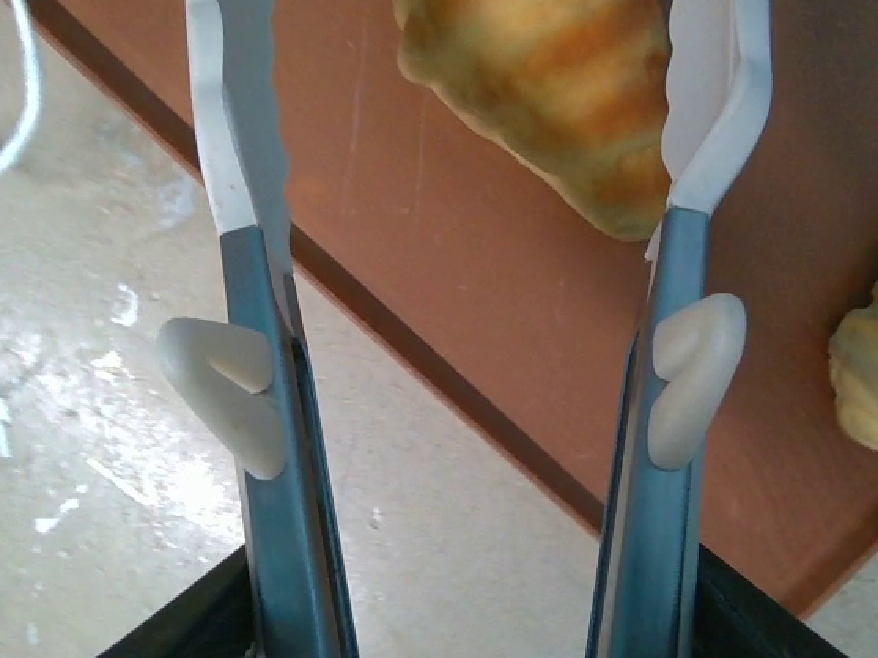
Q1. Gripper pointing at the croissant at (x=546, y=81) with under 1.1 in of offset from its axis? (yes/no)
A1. No

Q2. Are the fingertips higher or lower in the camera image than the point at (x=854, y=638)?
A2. Higher

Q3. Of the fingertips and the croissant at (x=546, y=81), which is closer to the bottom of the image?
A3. The fingertips

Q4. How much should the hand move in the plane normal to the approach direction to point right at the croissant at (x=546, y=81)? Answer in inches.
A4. 0.9 right / 2.4 up

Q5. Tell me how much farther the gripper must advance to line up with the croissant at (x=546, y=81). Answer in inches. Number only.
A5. 5.1

